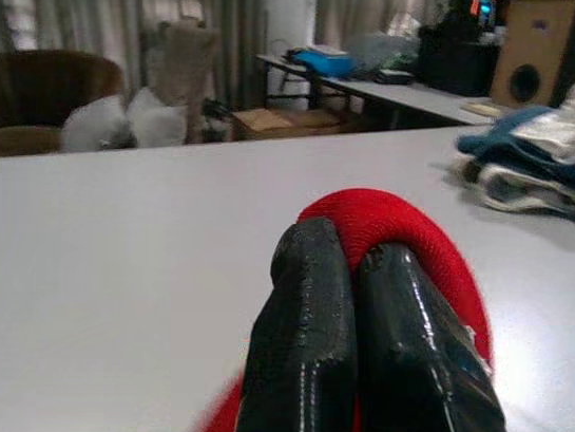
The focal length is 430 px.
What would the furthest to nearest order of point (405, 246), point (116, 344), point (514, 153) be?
point (514, 153), point (116, 344), point (405, 246)

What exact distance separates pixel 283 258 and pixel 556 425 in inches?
11.33

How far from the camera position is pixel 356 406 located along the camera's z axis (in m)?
0.066

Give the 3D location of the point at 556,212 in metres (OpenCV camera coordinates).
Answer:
(0.372, -0.004, 0.576)

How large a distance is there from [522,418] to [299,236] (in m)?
0.276

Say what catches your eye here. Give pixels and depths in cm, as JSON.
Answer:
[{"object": "red cloth", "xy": [390, 222], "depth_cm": 8.2}]

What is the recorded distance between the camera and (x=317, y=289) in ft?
0.220

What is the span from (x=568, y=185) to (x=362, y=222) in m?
0.585

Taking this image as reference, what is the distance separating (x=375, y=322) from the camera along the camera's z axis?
65mm

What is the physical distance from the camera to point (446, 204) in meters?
0.587

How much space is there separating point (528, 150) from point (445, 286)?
0.597 meters

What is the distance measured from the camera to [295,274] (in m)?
0.071

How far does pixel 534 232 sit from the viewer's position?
1.700ft

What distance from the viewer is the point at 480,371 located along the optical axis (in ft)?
0.201

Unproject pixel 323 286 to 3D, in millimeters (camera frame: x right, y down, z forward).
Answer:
(6, 11, 68)

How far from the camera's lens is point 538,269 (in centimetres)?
44.1

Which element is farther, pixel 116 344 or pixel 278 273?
pixel 116 344

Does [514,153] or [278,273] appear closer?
[278,273]
